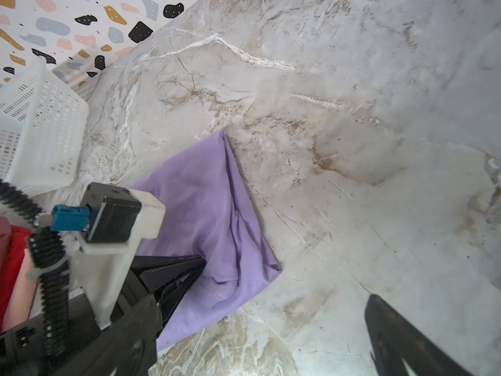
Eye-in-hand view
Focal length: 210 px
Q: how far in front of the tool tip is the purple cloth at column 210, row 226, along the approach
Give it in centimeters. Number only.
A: 13.7
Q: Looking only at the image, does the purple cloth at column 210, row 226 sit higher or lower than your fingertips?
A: higher
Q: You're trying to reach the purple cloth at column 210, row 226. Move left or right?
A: left
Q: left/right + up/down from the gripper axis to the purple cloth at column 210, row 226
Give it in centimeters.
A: left 5.6, then down 6.1
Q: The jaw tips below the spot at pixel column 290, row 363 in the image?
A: no
